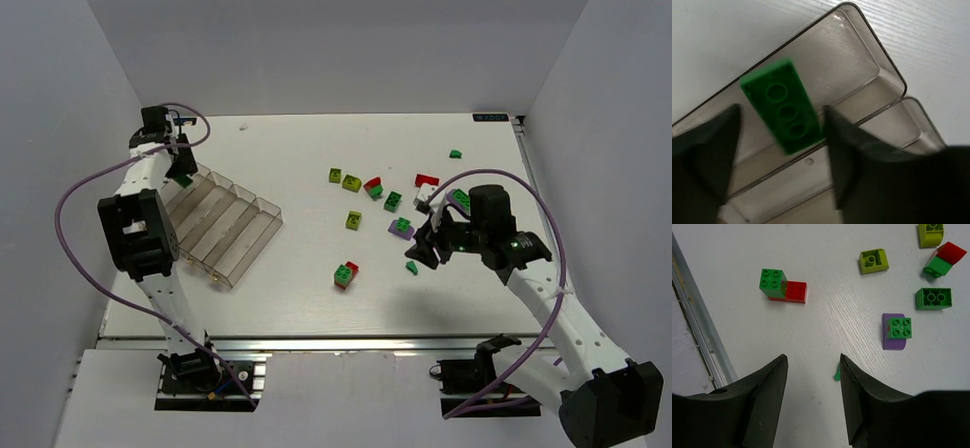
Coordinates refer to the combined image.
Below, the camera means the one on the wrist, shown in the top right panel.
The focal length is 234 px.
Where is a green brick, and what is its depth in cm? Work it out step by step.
Location: (781, 105)
Opposite edges: (763, 67), (802, 149)
Apparent size = √((802 - 763)² + (149 - 67)²) = 91 px
True size ≈ 6.2 cm
Distance from the camera = focal length · true size / apparent size = 234 · 6.2 / 91 = 15.9 cm
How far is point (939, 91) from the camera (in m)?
0.219
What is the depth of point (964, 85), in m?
0.216
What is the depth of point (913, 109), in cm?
22.6
